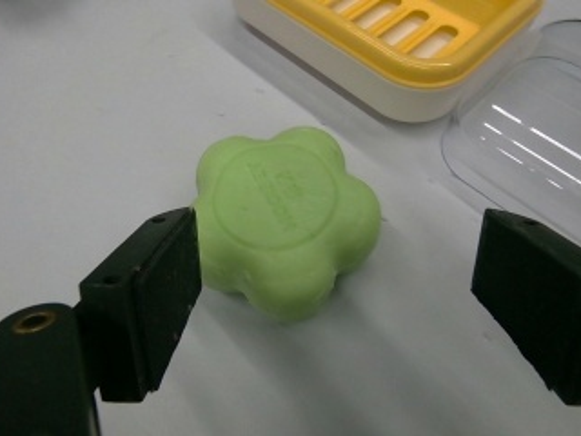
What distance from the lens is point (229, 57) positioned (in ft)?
0.66

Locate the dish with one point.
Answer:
[400, 46]

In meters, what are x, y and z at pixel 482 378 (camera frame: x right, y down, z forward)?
(0.062, 0.052, 0.125)

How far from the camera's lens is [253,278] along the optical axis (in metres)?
0.11

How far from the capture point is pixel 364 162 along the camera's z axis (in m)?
0.17

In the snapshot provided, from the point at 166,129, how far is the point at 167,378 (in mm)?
107

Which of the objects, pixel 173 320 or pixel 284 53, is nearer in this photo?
pixel 173 320

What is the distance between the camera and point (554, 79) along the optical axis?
0.599 ft

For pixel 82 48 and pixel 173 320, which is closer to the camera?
pixel 173 320

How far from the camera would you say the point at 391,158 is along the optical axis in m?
0.17

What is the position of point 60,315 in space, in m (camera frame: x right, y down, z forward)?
(-0.037, 0.016, 0.065)

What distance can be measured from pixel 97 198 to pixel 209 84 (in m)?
0.08

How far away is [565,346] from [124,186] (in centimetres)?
15.8

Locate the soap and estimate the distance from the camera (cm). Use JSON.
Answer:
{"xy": [285, 218], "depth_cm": 11.7}

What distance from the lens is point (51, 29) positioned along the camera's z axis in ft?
0.72

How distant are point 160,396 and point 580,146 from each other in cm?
19.1

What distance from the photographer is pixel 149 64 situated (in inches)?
7.97

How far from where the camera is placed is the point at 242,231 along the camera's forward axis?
116 millimetres

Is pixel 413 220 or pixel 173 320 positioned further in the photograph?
pixel 413 220
